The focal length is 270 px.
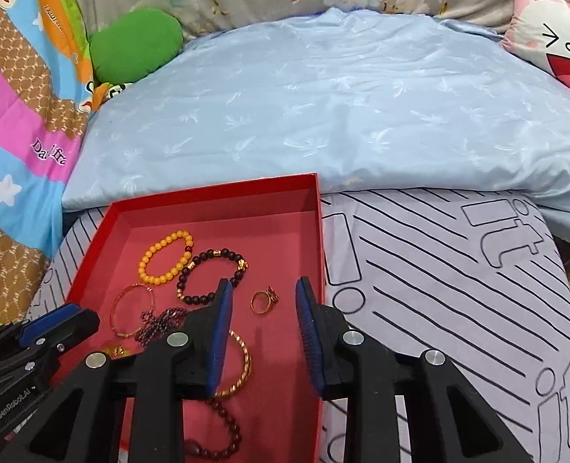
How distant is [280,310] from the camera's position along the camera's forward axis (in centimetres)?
21.7

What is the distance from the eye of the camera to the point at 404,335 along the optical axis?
0.184 m

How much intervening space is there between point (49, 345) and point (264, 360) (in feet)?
0.496

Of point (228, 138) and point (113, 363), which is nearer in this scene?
point (113, 363)

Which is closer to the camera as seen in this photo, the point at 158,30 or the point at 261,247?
the point at 261,247

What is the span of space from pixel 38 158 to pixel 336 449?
645 mm

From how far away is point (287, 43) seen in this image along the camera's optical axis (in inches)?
23.15

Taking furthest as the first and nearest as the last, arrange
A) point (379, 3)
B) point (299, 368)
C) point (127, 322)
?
1. point (379, 3)
2. point (127, 322)
3. point (299, 368)

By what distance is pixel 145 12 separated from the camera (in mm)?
638

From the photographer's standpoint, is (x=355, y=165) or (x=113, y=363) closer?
(x=113, y=363)

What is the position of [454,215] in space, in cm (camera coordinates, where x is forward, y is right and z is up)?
(23.9, 17.2, 1.4)

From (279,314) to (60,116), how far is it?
25.19 inches

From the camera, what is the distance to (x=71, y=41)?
1.554ft

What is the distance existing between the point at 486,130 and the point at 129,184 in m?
0.471

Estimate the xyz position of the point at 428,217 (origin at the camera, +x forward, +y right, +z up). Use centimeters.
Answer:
(24.4, 14.2, 1.2)

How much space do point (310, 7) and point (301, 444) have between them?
105.5 centimetres

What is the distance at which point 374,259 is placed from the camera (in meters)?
0.229

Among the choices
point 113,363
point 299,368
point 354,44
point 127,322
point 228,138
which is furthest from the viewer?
point 354,44

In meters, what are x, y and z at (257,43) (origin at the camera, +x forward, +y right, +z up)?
(0.635, -0.068, 0.525)

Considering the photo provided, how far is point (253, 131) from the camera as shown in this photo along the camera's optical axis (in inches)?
13.11

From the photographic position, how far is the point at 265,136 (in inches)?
12.60

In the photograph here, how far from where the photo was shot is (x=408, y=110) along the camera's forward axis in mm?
310

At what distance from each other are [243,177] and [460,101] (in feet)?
1.113
